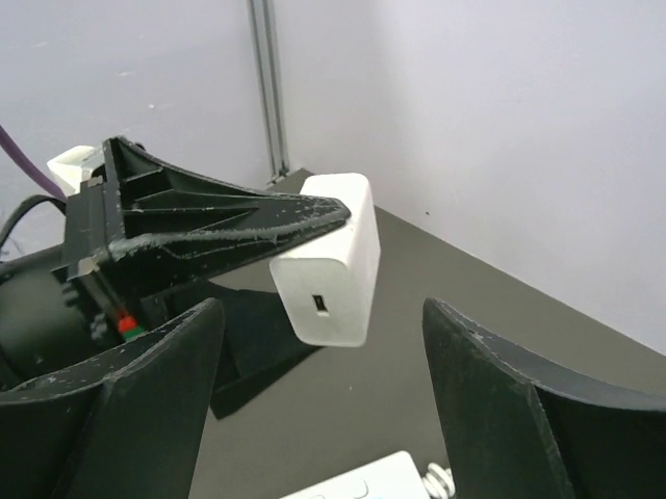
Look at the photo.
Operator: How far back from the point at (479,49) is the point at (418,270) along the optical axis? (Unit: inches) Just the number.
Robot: 6.3
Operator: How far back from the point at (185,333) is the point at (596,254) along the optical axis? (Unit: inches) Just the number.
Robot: 15.9
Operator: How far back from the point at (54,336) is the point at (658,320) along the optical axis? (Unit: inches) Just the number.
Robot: 14.1
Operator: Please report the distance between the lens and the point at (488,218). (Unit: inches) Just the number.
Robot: 23.5
